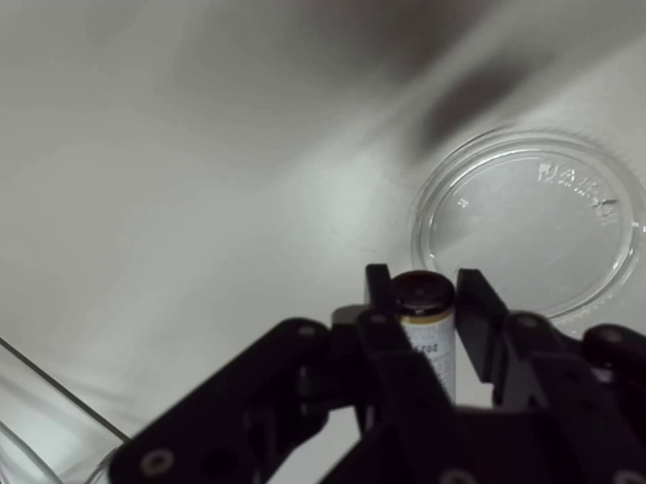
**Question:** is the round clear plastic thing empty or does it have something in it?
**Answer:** it's empty

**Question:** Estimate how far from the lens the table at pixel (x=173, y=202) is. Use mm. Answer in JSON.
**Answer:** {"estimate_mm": 299}

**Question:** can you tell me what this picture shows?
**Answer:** a black robot gripper is around a small capped item with a printed white label, with a round clear plastic lid or dish nearby on a pale surface and some thin wires in the corner.

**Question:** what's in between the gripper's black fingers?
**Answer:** a small dark-capped bottle with a white label is between the gripper's fingers.

